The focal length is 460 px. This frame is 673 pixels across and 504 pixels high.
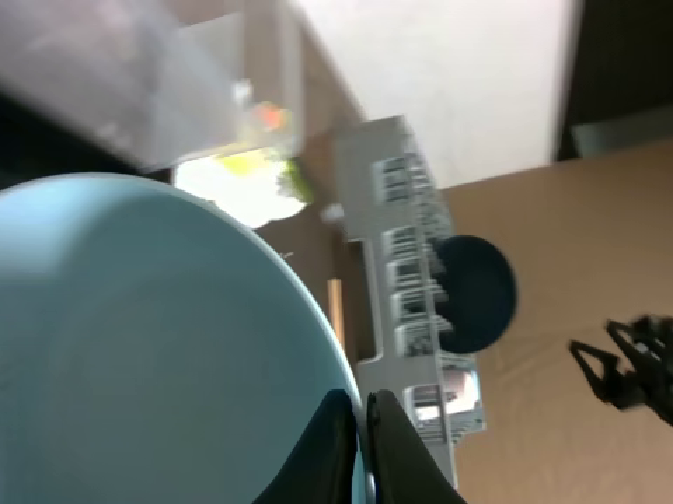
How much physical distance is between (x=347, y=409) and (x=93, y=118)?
171 millimetres

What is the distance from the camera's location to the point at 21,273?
0.401ft

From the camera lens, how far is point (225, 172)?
12.06 inches

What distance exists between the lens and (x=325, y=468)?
0.205ft

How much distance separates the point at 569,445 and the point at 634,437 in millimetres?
131

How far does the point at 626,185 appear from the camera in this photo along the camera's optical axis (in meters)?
1.021

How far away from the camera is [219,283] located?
0.124m

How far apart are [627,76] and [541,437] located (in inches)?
30.37

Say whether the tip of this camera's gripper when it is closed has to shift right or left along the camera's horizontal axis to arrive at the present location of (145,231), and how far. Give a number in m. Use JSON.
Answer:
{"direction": "left", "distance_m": 0.053}

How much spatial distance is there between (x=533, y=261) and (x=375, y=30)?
688mm

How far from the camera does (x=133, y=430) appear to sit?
0.453 feet

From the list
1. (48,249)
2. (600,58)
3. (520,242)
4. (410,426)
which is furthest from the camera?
(520,242)

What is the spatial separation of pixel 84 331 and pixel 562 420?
3.544 ft

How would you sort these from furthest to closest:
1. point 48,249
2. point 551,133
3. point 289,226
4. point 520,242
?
point 520,242, point 551,133, point 289,226, point 48,249

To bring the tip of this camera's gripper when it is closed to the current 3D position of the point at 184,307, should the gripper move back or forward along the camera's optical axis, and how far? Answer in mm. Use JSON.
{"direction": "forward", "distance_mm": 35}

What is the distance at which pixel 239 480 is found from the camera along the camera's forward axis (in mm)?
130

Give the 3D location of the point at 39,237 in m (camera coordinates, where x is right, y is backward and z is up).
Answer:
(-0.073, -0.117, 0.004)

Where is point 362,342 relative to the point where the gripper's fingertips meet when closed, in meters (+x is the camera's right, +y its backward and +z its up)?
(0.027, -0.448, -0.074)

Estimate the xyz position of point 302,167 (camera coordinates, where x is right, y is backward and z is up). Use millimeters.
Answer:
(-36, -495, 92)

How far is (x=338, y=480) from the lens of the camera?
6.1 centimetres

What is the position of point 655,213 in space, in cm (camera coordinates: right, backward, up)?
(72.5, -98.5, 8.8)

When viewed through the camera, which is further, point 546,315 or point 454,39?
point 546,315

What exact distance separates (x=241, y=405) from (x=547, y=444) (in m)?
1.057

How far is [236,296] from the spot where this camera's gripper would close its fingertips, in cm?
4.8

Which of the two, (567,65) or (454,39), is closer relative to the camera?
(454,39)

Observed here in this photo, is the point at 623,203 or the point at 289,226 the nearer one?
the point at 289,226

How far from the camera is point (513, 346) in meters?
1.053
